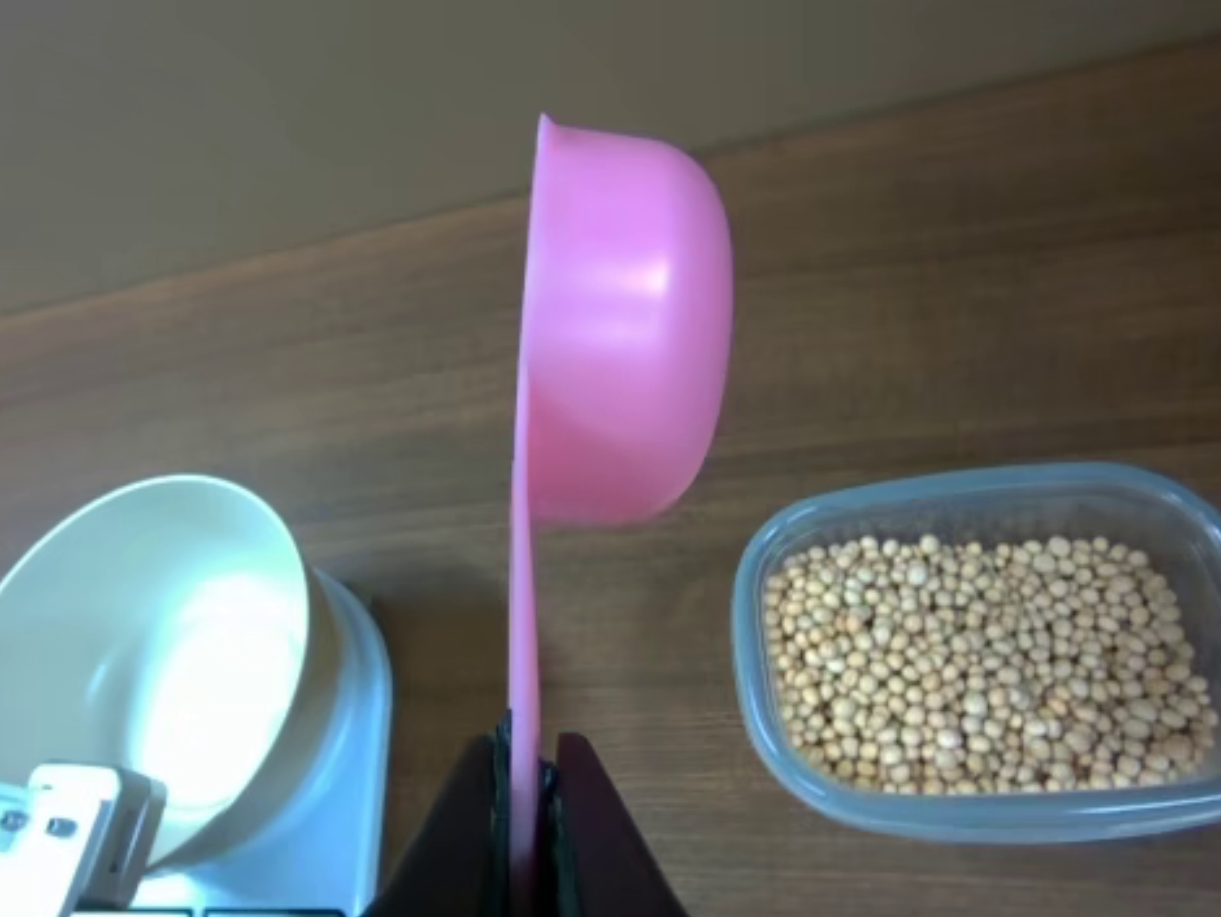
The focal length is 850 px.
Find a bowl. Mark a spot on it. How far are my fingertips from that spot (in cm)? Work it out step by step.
Where the fingertips would meet: at (527, 775), depth ≈ 9.5 cm
Bowl: at (1001, 505), depth ≈ 30.2 cm
Forward = object depth − fingertip depth = 30.2 − 9.5 = 20.7 cm
Right of the fingertips ≈ 17.0 cm
Down from the fingertips ≈ -2.1 cm
Straight-line distance = √(forward² + right² + down²) = √(20.7² + 17.0² + (-2.1)²) = 26.9 cm
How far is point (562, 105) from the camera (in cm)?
50.3
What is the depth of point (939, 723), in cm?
27.7
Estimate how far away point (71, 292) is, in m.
0.643
